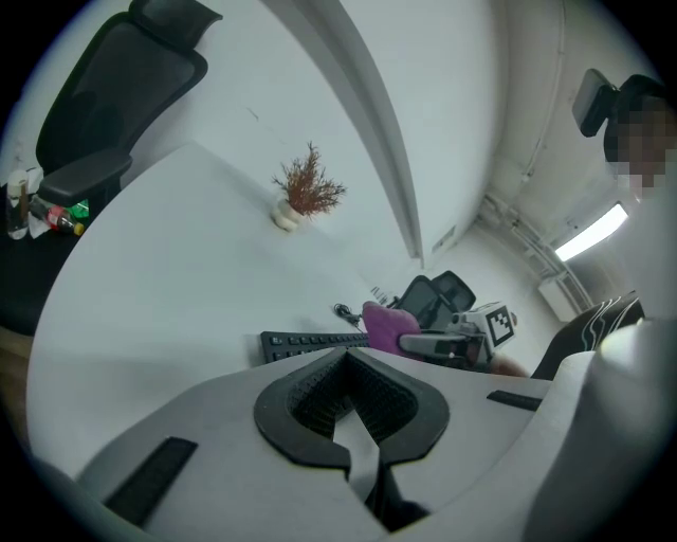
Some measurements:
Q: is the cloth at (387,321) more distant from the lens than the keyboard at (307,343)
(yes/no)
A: Yes.
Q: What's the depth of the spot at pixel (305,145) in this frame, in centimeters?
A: 64.2
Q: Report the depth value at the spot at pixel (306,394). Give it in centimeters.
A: 6.3
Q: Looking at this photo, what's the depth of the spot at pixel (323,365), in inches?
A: 3.2
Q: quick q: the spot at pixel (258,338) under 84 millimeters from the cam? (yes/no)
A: No.
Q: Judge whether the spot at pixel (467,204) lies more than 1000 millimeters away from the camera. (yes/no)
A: Yes.
